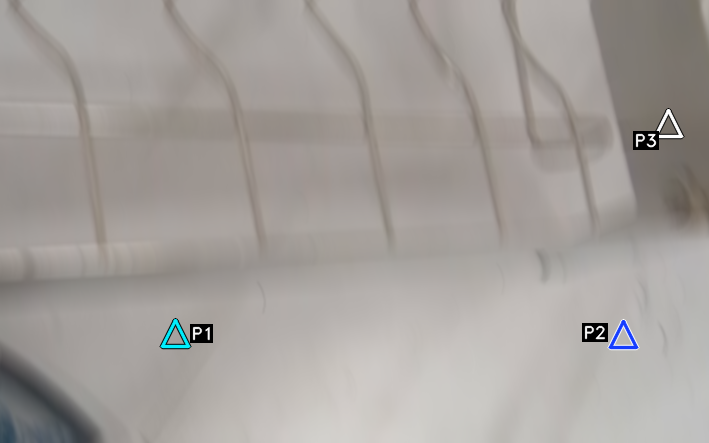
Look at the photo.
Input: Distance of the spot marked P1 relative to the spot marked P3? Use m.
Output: 0.161
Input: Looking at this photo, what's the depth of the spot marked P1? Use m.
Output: 0.170
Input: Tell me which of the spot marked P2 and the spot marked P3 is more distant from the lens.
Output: spot marked P2
